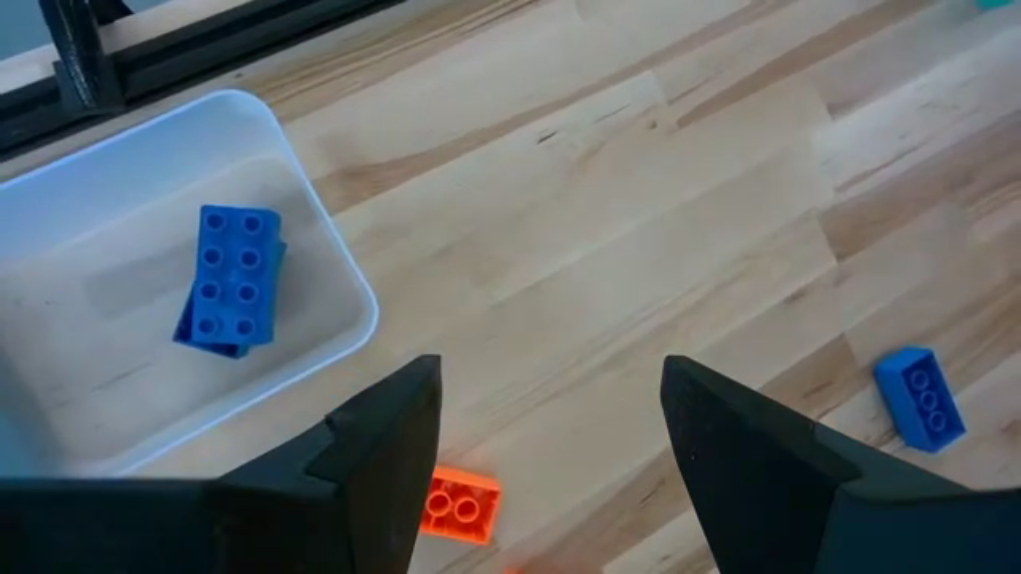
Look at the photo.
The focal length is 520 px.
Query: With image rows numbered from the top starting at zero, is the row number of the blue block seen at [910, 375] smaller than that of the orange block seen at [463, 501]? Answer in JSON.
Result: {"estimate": "yes"}
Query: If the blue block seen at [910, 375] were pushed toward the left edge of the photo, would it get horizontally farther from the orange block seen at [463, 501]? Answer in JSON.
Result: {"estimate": "no"}
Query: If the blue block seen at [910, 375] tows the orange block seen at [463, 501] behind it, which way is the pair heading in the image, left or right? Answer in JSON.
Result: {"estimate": "right"}
